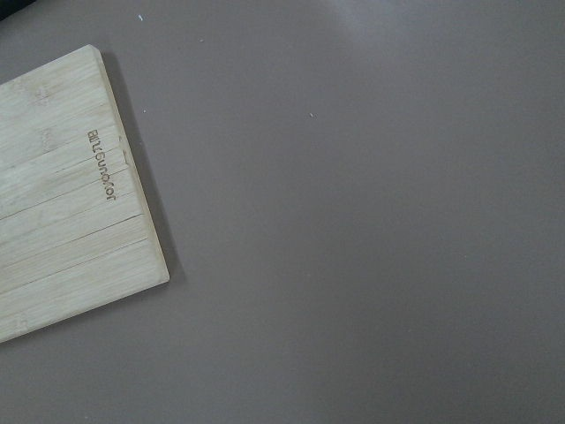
**Question:** camera to the spot at pixel (146, 269) distance pls
Answer in a sentence.
**Answer:** The depth of the spot at pixel (146, 269) is 366 mm.

**Question:** how far is the spot at pixel (146, 269) from the spot at pixel (195, 323) in real life
Answer in a sentence.
**Answer:** From the spot at pixel (195, 323) to the spot at pixel (146, 269) it is 65 mm.

**Question:** between the spot at pixel (160, 84) and the spot at pixel (399, 376) which is further from camera
Answer in a sentence.
**Answer:** Of the spot at pixel (160, 84) and the spot at pixel (399, 376), the camera is farther from the spot at pixel (160, 84).

**Question:** Give me the direct distance from the spot at pixel (116, 15) to the spot at pixel (160, 84). Answer in a sentence.
**Answer:** The real-world distance between the spot at pixel (116, 15) and the spot at pixel (160, 84) is approximately 89 mm.

**Question:** In this picture, how far from the camera is the spot at pixel (324, 109)? Answer in a sentence.
**Answer:** Measured from the camera, the spot at pixel (324, 109) is 371 mm away.

**Question:** How far is the spot at pixel (116, 15) from where the picture was taken? Answer in a sentence.
**Answer:** The spot at pixel (116, 15) lies at roughly 410 mm from the camera.

